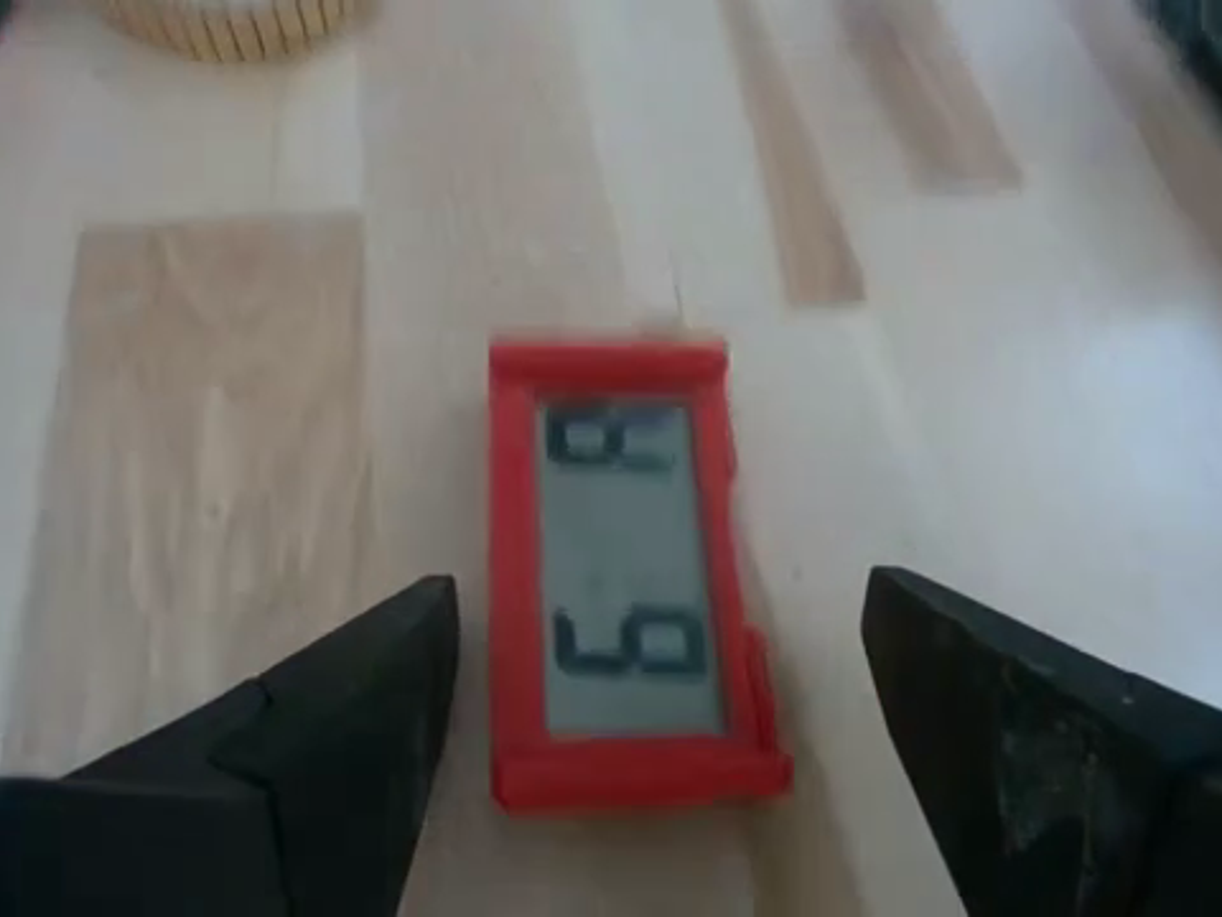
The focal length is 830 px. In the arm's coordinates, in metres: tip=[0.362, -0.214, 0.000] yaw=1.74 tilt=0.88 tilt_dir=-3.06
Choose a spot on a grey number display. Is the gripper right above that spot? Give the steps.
Grey number display: pixel (630, 607)
Where the gripper would land: (672, 610)
Gap right in the picture ≈ -0.006 m
Gap up in the picture ≈ -0.001 m
Picture right, in the arm's axes = (cos(yaw), sin(yaw)) = (cos(1.74), sin(1.74)) = (-0.168, 0.986)
Picture up, in the arm's axes = (-sin(yaw), cos(yaw)) = (-0.986, -0.168)
Move = gap right × picture right + gap up × picture up = -0.006 × (-0.168, 0.986) + (-0.001) × (-0.986, -0.168) = (0.002, -0.006) m
Target = tip + move = (0.362, -0.214) + (0.002, -0.006) = (0.364, -0.220) m
Length of the move = √(0.002² + (-0.006)²) = 0.006 m
Lined up (within 0.02 m)? 0.006 < 0.02, so yes
